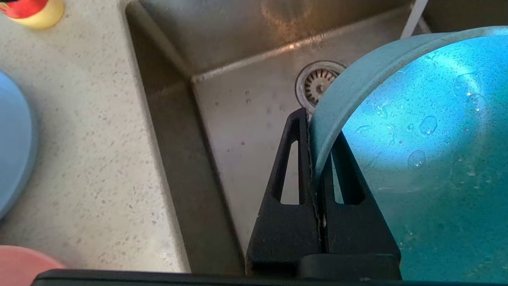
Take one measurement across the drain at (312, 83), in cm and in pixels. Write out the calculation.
Physical span ≈ 10.1 cm
Edges: (299, 102), (329, 61)
Span in the image = sqrt((329 - 299)^2 + (102 - 61)^2) = 51 px
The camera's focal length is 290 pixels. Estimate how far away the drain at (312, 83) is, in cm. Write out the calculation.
Depth = focal length * physical span / span in the image = 290 * 10.1 / 51 = 57.4 cm
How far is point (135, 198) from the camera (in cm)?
27.3
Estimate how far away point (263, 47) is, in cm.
53.1
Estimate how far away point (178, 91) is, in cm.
44.9
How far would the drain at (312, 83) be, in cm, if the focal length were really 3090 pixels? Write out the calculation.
Depth = focal length * physical span / span in the image = 3090 * 10.1 / 51 = 611.9 cm
